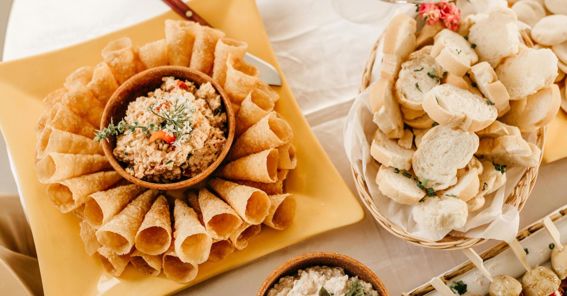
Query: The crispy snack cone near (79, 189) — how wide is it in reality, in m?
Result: 0.029 meters
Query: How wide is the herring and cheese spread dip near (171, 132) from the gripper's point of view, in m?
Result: 0.124 meters
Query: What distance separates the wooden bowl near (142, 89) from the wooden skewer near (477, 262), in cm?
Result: 43.7 centimeters
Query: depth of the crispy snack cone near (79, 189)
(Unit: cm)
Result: 56.5 centimeters
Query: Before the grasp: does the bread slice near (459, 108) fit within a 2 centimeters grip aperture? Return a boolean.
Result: False
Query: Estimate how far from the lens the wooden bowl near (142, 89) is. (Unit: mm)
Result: 624 millimeters
